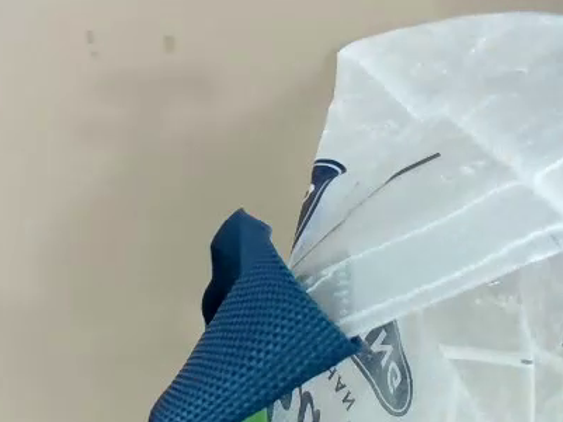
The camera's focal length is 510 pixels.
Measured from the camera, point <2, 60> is 0.34 m away.
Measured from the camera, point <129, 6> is 0.34 m away.
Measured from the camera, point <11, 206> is 0.36 m away.
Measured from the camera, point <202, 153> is 0.36 m away.
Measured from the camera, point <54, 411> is 0.39 m away.
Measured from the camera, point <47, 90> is 0.34 m away.
